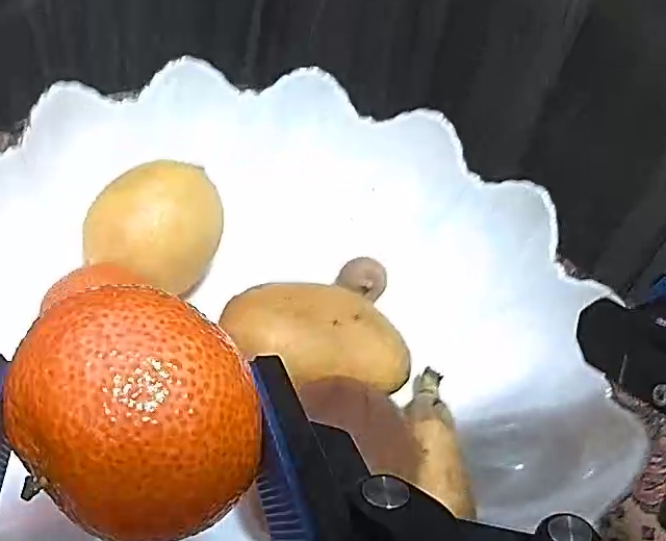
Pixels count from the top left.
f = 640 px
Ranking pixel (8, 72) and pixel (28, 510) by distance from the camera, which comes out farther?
pixel (8, 72)
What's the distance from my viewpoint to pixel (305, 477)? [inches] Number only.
3.4
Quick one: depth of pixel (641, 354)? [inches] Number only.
5.8
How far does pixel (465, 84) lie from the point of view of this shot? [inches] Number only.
17.2
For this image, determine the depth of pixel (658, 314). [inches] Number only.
6.0
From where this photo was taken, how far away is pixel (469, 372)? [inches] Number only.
10.9
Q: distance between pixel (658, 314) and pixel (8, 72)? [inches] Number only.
16.1
